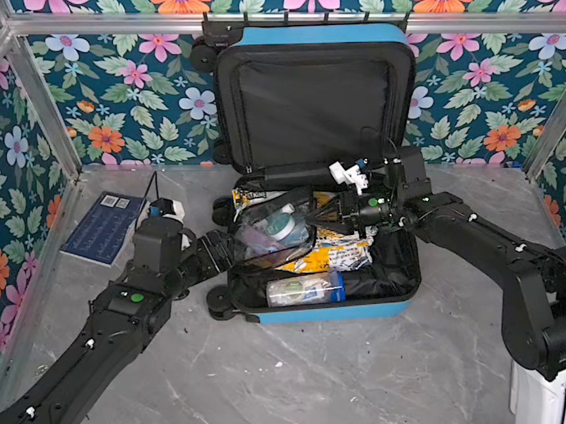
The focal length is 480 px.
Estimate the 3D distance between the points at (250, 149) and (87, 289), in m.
0.45
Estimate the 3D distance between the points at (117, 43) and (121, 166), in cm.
36.1
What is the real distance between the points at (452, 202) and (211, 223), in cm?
56.0
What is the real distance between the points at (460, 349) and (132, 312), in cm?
64.3
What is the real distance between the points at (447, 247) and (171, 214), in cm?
41.9
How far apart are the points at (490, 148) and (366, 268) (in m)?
0.51
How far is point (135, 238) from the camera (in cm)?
62.1
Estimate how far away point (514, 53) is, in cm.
102.0
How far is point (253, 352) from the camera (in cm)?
92.0
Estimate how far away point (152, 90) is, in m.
1.09
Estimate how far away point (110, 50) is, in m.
1.00
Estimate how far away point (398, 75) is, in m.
0.89
